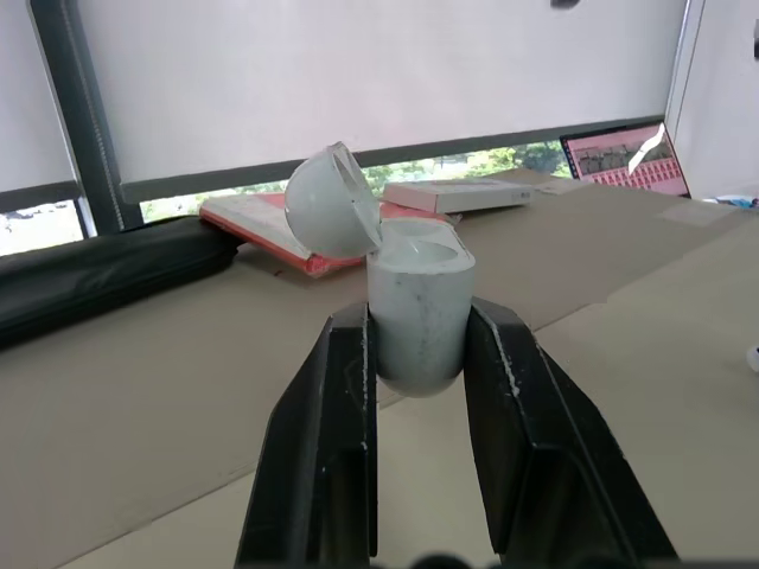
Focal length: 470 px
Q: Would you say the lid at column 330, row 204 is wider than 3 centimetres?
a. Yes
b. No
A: b.
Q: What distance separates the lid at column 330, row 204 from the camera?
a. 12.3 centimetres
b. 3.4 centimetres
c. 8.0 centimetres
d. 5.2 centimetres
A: c.
